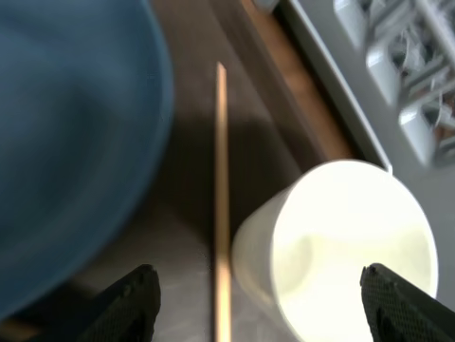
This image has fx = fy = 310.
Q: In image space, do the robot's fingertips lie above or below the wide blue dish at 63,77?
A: below
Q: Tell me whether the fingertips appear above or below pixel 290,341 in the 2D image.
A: above
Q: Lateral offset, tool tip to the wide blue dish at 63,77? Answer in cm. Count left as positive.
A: +10.8
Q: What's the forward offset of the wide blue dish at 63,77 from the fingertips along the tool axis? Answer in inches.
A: 4.1
